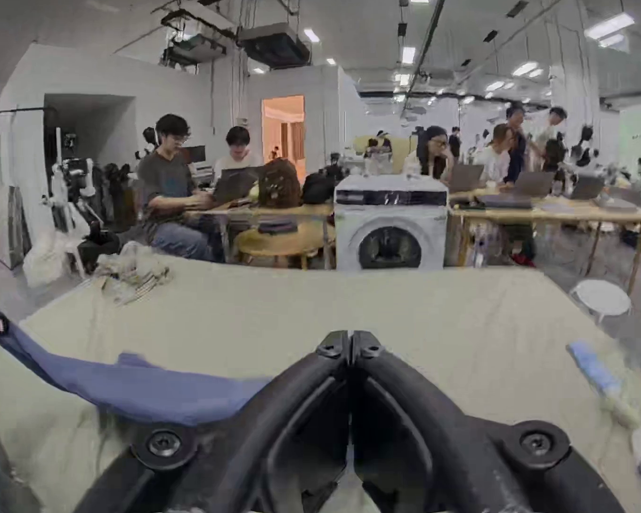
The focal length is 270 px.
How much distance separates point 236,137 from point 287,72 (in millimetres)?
4566

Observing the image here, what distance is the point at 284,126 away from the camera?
19.233 feet

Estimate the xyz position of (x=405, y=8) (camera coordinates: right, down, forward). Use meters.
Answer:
(2.127, -6.503, 4.726)

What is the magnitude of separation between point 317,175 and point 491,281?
1.084 meters

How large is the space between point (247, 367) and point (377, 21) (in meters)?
8.321

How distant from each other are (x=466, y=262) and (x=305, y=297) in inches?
37.66

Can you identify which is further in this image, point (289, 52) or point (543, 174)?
point (289, 52)

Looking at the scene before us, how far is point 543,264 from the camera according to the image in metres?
1.971

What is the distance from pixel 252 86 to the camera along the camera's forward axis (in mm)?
5452

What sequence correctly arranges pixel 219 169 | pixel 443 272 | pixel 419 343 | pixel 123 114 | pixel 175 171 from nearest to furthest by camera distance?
pixel 419 343
pixel 443 272
pixel 175 171
pixel 219 169
pixel 123 114

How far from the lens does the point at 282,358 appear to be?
2.065 feet

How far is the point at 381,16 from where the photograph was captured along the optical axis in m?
5.160

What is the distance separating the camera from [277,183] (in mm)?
1416

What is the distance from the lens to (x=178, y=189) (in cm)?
175.5

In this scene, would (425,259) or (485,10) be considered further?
(485,10)

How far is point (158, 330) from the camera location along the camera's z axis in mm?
716

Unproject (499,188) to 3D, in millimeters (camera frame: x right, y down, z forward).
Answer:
(1257, -448, 1551)

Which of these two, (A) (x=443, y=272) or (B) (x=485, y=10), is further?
(B) (x=485, y=10)

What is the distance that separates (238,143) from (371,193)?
140.4cm

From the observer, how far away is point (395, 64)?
5.924 meters

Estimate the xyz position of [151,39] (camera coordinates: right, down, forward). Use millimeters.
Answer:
(-4040, -4600, 3888)

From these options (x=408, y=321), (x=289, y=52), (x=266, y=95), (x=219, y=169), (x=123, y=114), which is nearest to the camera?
(x=408, y=321)

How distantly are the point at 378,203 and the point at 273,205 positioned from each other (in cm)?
57.3
